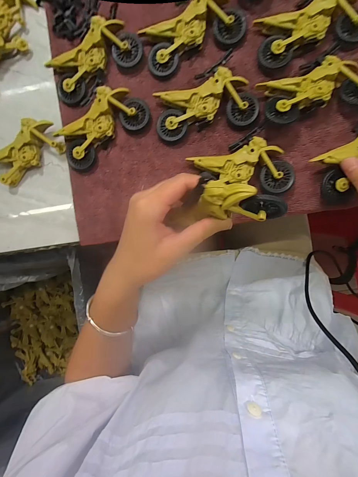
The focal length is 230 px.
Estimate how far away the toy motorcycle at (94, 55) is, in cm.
27.7
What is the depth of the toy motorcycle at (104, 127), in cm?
28.0
